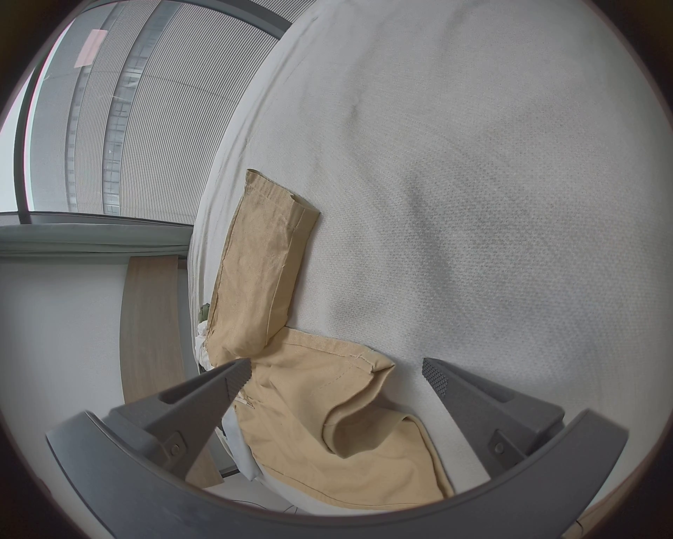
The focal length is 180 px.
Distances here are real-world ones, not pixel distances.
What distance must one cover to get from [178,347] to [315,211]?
3.996ft

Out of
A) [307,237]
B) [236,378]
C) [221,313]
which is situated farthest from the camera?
[221,313]

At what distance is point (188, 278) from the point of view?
1107 millimetres

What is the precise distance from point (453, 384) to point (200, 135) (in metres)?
1.319

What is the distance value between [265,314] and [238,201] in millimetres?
273

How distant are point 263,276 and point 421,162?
16.7cm

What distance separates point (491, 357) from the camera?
0.224 ft

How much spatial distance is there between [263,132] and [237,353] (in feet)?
1.259

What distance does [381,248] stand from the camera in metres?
0.115

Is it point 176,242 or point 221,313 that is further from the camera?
point 176,242

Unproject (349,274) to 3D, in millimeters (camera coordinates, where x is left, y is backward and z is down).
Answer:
(-9, -132, 3)

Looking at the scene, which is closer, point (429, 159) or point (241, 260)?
point (429, 159)

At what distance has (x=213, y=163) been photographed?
783mm

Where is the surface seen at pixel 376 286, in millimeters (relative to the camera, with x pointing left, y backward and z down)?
(-26, -116, 10)

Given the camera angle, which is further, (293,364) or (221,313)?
(221,313)

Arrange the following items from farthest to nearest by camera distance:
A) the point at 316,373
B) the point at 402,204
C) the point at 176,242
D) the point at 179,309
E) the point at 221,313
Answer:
the point at 176,242, the point at 179,309, the point at 221,313, the point at 316,373, the point at 402,204

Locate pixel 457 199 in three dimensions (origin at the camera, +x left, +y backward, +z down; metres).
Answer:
(-0.065, -0.083, -0.038)

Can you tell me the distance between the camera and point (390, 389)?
104 mm

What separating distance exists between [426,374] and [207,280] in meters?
0.650

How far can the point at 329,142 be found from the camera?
15.5cm

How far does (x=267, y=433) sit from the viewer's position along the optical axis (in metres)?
0.255

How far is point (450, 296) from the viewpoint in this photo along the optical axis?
0.085 metres

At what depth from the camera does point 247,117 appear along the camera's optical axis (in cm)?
37.7
